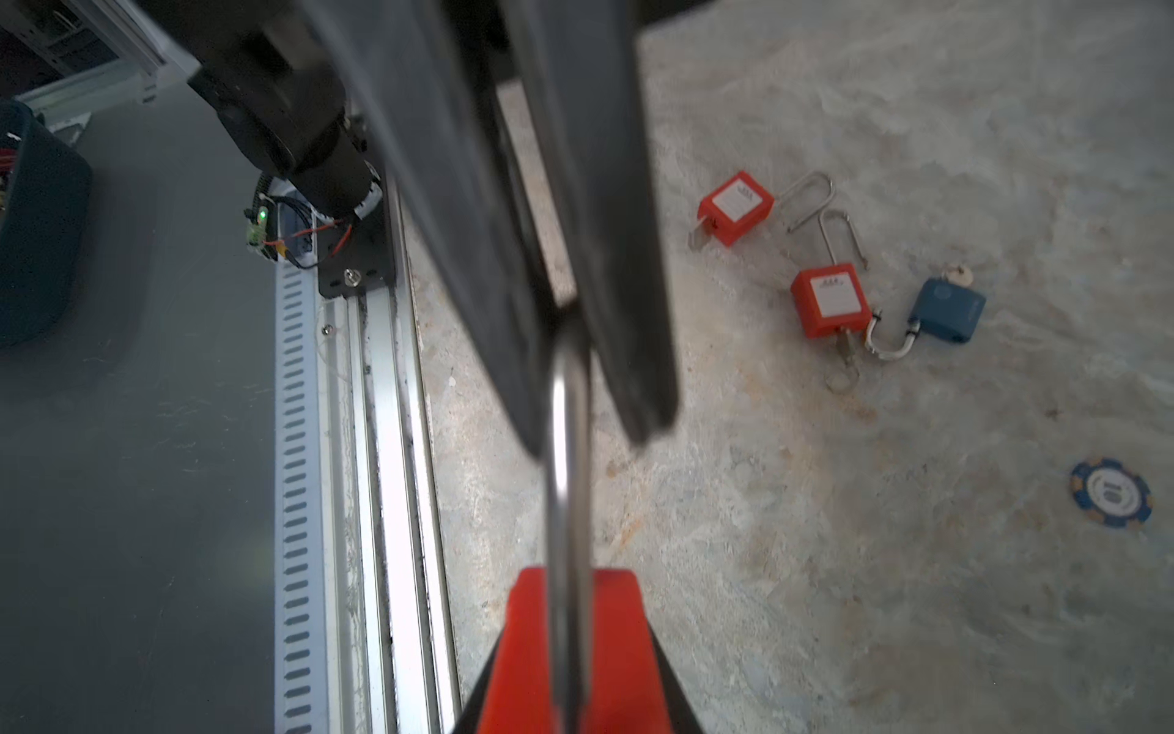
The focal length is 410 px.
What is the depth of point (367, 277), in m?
0.375
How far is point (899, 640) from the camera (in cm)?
25.3
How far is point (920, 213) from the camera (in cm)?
33.0
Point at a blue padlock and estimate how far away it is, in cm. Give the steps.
Position in the image: (948, 309)
Edge pixels: (936, 336), (957, 285)
Size in the image = √((957 − 936)² + (336 − 285)²) = 55 px
Real size ≈ 3.8 cm
Distance = focal length × real size ÷ size in the image = 410 × 3.8 ÷ 55 = 28.3 cm
